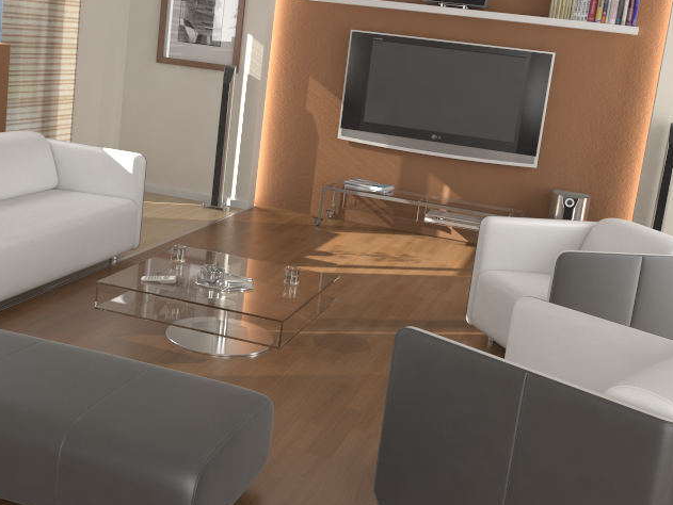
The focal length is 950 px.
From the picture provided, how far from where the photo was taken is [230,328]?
13.8 ft

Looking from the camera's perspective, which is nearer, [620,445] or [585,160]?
[620,445]

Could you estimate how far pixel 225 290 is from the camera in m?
4.33

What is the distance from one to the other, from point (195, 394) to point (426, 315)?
2609mm

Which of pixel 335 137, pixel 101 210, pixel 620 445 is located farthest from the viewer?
pixel 335 137

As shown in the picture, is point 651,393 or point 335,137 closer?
point 651,393

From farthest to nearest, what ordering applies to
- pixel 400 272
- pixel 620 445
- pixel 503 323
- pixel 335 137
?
pixel 335 137, pixel 400 272, pixel 503 323, pixel 620 445

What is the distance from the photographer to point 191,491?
2.60 metres

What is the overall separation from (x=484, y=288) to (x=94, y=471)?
2785mm

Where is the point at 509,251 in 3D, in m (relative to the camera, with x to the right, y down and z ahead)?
(0.92, 0.00, 5.12)

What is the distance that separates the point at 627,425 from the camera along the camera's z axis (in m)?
2.51

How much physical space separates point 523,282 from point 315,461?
6.08 ft

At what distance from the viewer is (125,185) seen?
226 inches

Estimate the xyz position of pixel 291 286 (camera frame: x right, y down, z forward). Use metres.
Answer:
(-0.22, 0.16, 4.58)

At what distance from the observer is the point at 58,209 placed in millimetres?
5209

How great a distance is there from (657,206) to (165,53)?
4.04m

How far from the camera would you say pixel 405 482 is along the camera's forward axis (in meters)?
3.01

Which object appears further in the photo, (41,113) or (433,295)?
(41,113)

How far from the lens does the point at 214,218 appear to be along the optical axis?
23.9 feet

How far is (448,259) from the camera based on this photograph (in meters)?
6.93

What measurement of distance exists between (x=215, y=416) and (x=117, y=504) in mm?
396

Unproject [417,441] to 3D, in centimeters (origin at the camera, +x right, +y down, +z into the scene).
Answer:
(25, 58, 296)

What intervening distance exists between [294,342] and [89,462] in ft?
6.88
